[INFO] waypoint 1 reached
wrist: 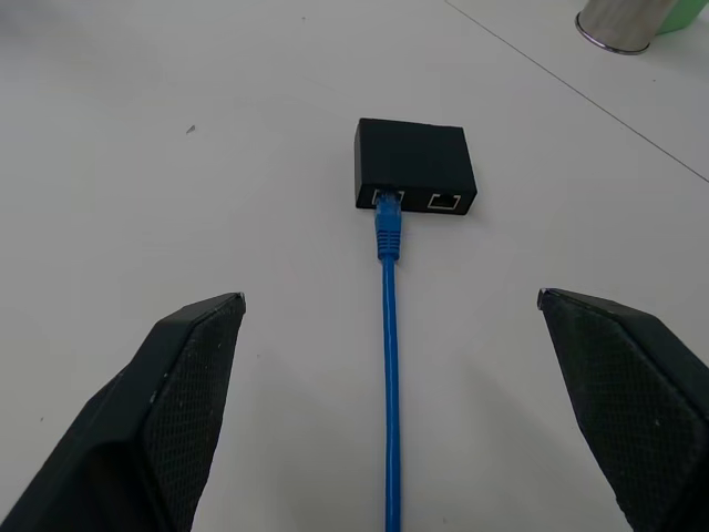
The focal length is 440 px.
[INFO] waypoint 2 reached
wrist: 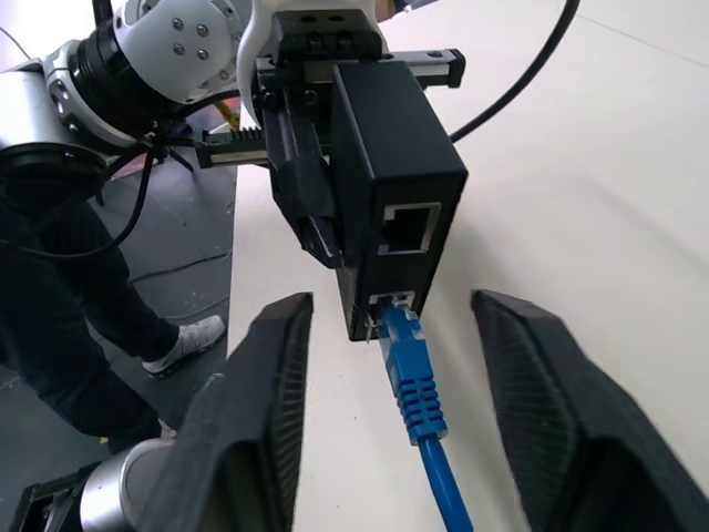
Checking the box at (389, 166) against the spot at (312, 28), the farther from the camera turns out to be the spot at (312, 28).
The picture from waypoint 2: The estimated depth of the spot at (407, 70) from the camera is 11.4 centimeters.
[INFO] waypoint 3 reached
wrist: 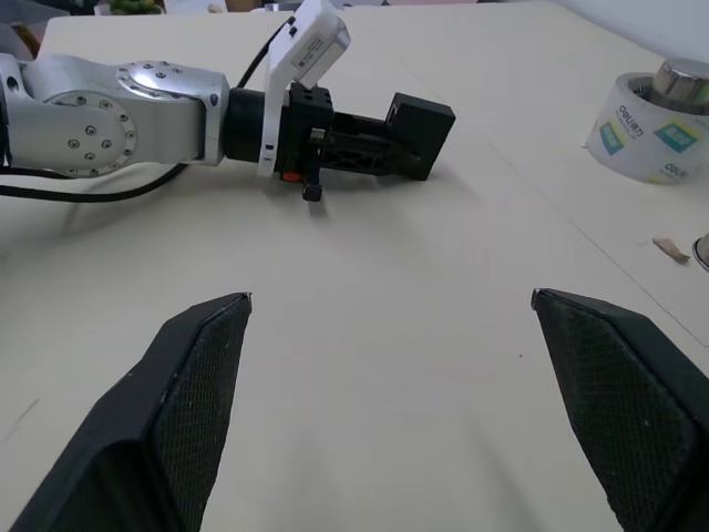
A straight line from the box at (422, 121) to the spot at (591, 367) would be 25.6 centimeters long.
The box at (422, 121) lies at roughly 30.6 centimeters from the camera.
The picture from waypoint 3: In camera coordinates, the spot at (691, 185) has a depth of 37.9 centimeters.
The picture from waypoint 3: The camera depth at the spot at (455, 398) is 21.5 centimeters.
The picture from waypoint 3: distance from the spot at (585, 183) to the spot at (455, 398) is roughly 25.2 centimeters
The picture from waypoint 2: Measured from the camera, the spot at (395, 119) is 10.2 centimeters away.
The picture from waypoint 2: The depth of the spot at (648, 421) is 6.1 centimeters.
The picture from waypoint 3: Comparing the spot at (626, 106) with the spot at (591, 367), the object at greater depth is the spot at (626, 106).
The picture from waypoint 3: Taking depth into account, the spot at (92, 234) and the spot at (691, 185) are 47.7 centimeters apart.
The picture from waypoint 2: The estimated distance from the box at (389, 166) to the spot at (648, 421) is 6.3 centimeters.
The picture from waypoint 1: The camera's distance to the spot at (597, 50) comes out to 33.8 centimeters.
